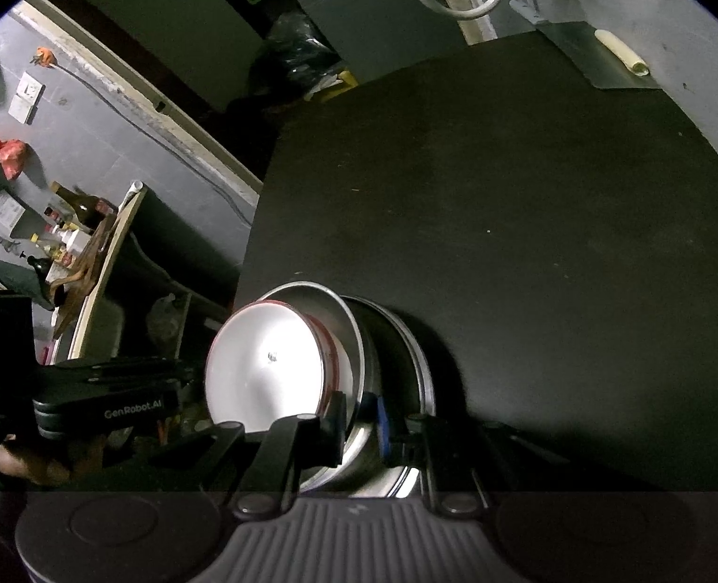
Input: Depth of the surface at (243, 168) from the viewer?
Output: 1.02 metres.
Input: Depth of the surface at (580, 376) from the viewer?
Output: 0.18 metres.
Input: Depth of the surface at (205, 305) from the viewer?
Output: 1.27 metres.
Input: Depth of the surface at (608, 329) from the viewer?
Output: 0.18 metres.
